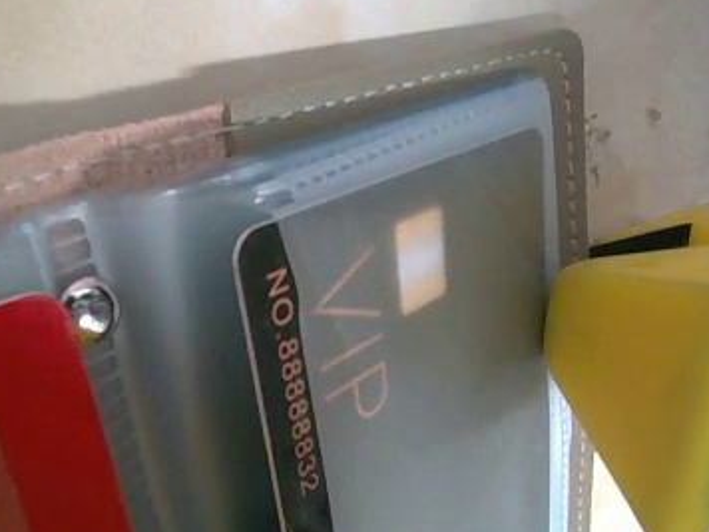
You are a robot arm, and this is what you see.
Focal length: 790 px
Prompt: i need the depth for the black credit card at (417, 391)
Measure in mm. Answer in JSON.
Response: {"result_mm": 101}

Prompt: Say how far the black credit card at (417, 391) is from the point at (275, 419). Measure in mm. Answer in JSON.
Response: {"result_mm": 25}

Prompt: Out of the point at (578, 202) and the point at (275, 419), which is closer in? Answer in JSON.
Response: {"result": "point at (275, 419)"}

